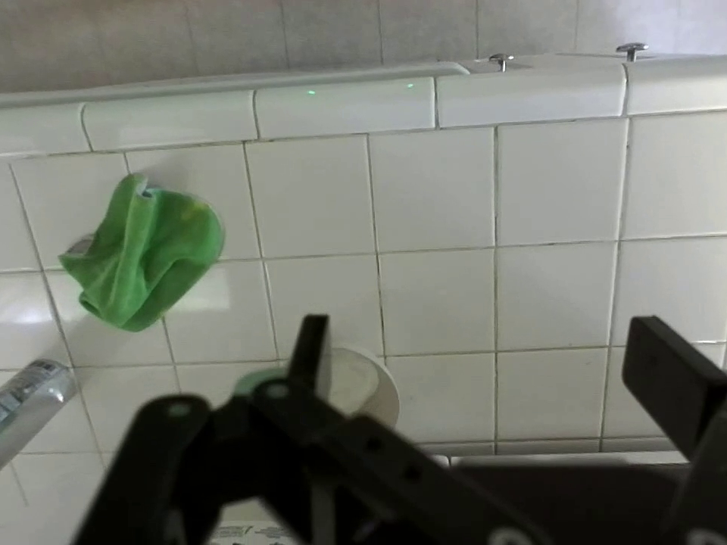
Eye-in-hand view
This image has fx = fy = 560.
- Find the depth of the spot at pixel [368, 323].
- It's about 56 centimeters away.
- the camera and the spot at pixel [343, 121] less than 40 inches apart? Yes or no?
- Yes.
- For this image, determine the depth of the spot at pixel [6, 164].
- That's 53 centimeters.
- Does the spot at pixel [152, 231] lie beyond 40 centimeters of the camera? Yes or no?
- Yes.
